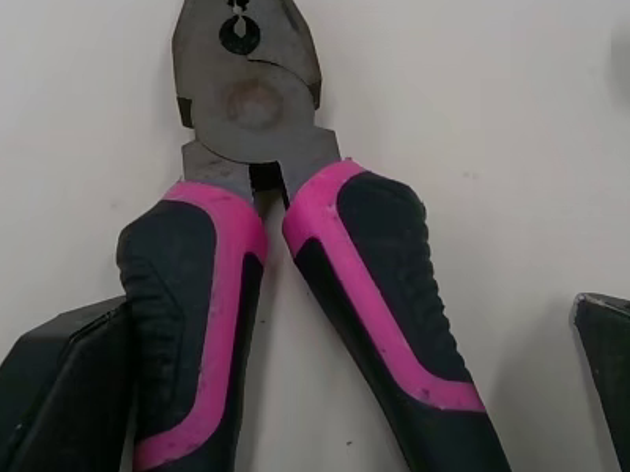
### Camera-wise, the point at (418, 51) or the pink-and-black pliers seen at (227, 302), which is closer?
Between the pink-and-black pliers seen at (227, 302) and the point at (418, 51), the nearer to the camera turns out to be the pink-and-black pliers seen at (227, 302).

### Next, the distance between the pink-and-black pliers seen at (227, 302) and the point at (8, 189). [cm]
From the pink-and-black pliers seen at (227, 302) to the point at (8, 189) it is 5.8 cm.

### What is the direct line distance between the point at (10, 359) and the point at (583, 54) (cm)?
Straight-line distance, the point at (10, 359) to the point at (583, 54): 12.3 cm.

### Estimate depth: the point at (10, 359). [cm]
Along the camera's viewing axis, the point at (10, 359) is 7.1 cm out.

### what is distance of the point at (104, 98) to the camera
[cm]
The range from the camera to the point at (104, 98) is 12.7 cm.

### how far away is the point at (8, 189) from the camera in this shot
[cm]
The depth at the point at (8, 189) is 11.7 cm.

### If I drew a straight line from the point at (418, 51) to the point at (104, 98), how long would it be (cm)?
The real-world distance between the point at (418, 51) and the point at (104, 98) is approximately 6.6 cm.

